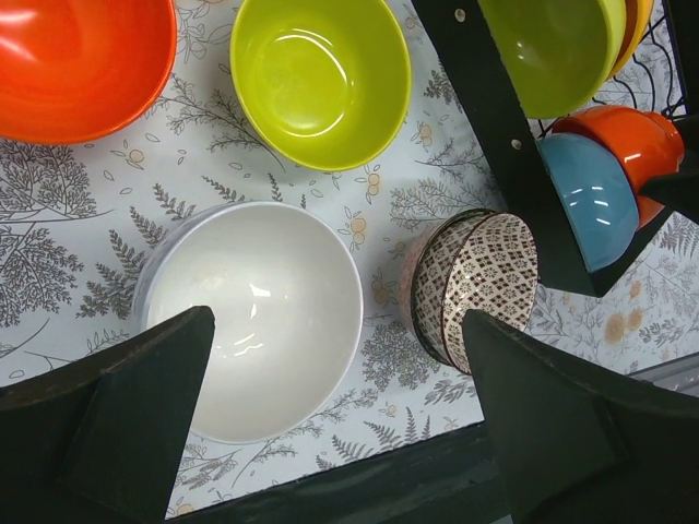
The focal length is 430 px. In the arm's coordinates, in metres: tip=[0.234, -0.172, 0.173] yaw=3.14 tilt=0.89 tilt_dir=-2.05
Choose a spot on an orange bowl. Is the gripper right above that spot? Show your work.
Orange bowl: at (85, 64)
Spot straight below the gripper: (240, 275)
Offset right in the image: about -0.073 m
Offset up in the image: about 0.110 m
Image right, in the arm's axes = (cos(yaw), sin(yaw)) = (cos(3.14), sin(3.14)) = (-1.000, 0.002)
Image up, in the arm's axes = (-sin(yaw), cos(yaw)) = (-0.002, -1.000)
Move = offset right * image right + offset up * image up = -0.073 * (-1.000, 0.002) + 0.110 * (-0.002, -1.000) = (0.073, -0.110) m
New position = tip + move = (0.234, -0.172) + (0.073, -0.110) = (0.307, -0.282) m
Length of the move = sqrt(0.073^2 + (-0.110)^2) = 0.132 m
Lined up (within 0.02 m)? 0.132 >= 0.02, so no
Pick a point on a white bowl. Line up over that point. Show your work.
White bowl: at (275, 273)
Spot straight below the gripper: (240, 275)
Offset right in the image: about 0.020 m
Offset up in the image: about 0.001 m
Image right, in the arm's axes = (cos(yaw), sin(yaw)) = (cos(3.14), sin(3.14)) = (-1.000, 0.002)
Image up, in the arm's axes = (-sin(yaw), cos(yaw)) = (-0.002, -1.000)
Move = offset right * image right + offset up * image up = 0.020 * (-1.000, 0.002) + 0.001 * (-0.002, -1.000) = (-0.020, -0.001) m
New position = tip + move = (0.234, -0.172) + (-0.020, -0.001) = (0.214, -0.173) m
Length of the move = sqrt((-0.020)^2 + (-0.001)^2) = 0.02002 m
Lined up before the move (within 0.02 m)? 0.02002 >= 0.02, so no
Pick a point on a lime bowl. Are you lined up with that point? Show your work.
Lime bowl: at (321, 66)
Spot straight below the gripper: (240, 275)
Offset right in the image: about 0.063 m
Offset up in the image: about 0.133 m
Image right, in the arm's axes = (cos(yaw), sin(yaw)) = (cos(3.14), sin(3.14)) = (-1.000, 0.002)
Image up, in the arm's axes = (-sin(yaw), cos(yaw)) = (-0.002, -1.000)
Move = offset right * image right + offset up * image up = 0.063 * (-1.000, 0.002) + 0.133 * (-0.002, -1.000) = (-0.063, -0.133) m
New position = tip + move = (0.234, -0.172) + (-0.063, -0.133) = (0.171, -0.305) m
Length of the move = sqrt((-0.063)^2 + (-0.133)^2) = 0.147 m
Lined up (within 0.02 m)? 0.147 >= 0.02, so no
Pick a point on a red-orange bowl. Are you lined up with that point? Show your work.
Red-orange bowl: at (644, 141)
Spot straight below the gripper: (240, 275)
Offset right in the image: about 0.285 m
Offset up in the image: about 0.091 m
Image right, in the arm's axes = (cos(yaw), sin(yaw)) = (cos(3.14), sin(3.14)) = (-1.000, 0.002)
Image up, in the arm's axes = (-sin(yaw), cos(yaw)) = (-0.002, -1.000)
Move = offset right * image right + offset up * image up = 0.285 * (-1.000, 0.002) + 0.091 * (-0.002, -1.000) = (-0.285, -0.090) m
New position = tip + move = (0.234, -0.172) + (-0.285, -0.090) = (-0.051, -0.262) m
Length of the move = sqrt((-0.285)^2 + (-0.090)^2) = 0.299 m
Lined up (within 0.02 m)? 0.299 >= 0.02, so no
